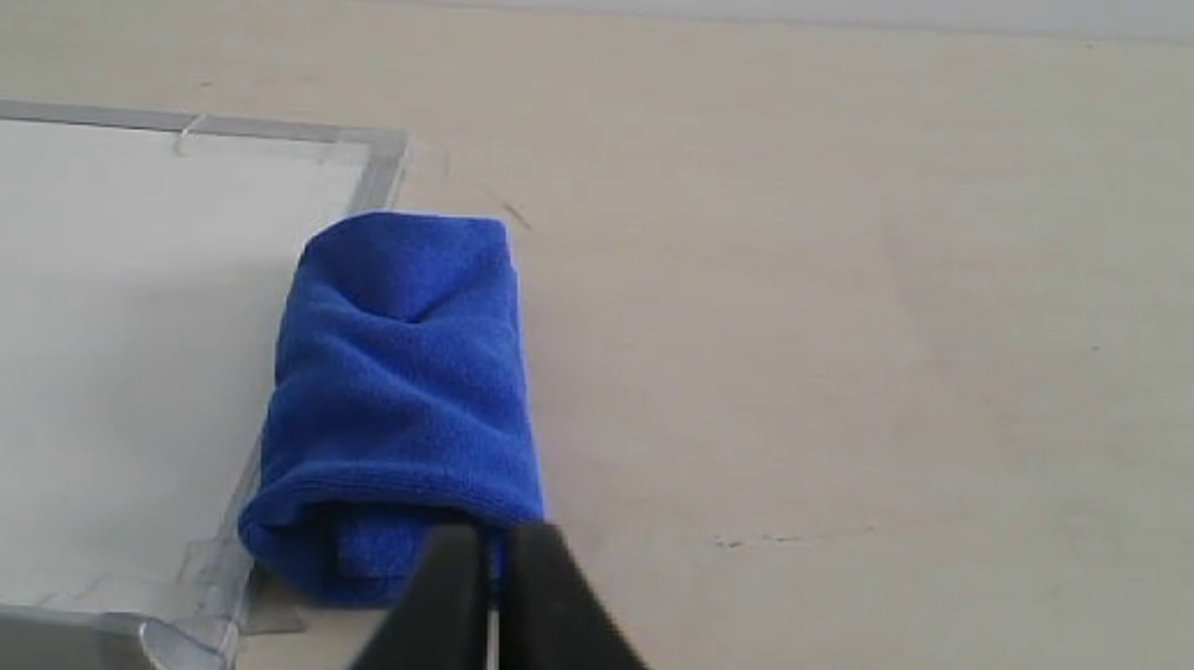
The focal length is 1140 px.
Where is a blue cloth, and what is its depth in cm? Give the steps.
Pixel: (398, 437)
Endpoints: (269, 408), (527, 408)
Size in the image = 527 − 269 = 258 px
True size ≈ 7.3 cm
Distance from the camera = focal length × true size ÷ size in the image = 1140 × 7.3 ÷ 258 = 32.3 cm
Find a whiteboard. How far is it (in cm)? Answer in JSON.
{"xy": [28, 299], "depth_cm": 43.2}
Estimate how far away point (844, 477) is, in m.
0.363
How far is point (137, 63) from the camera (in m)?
0.597
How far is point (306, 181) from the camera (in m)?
0.503
